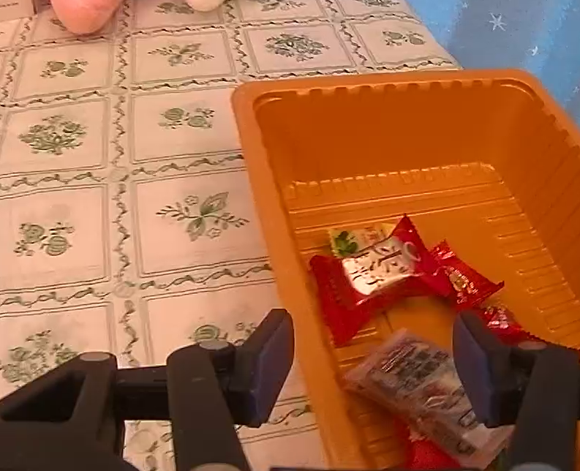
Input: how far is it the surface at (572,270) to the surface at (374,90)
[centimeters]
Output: 16.9 cm
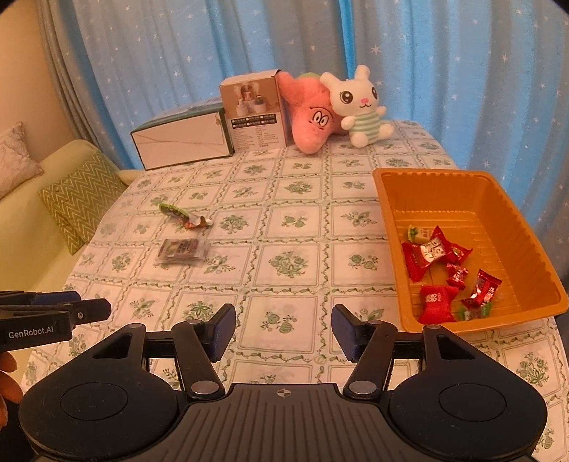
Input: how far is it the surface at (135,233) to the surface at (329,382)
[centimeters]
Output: 43.9 cm
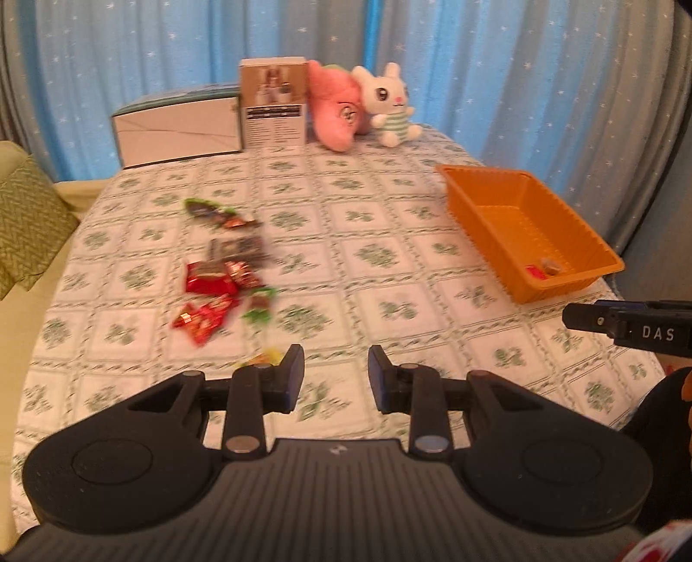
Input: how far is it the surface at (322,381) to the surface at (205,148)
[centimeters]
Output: 52.6 cm
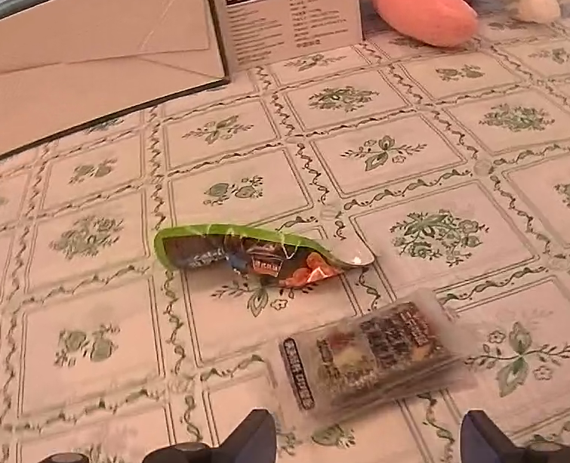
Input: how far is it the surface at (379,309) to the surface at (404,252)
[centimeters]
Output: 6.0 cm
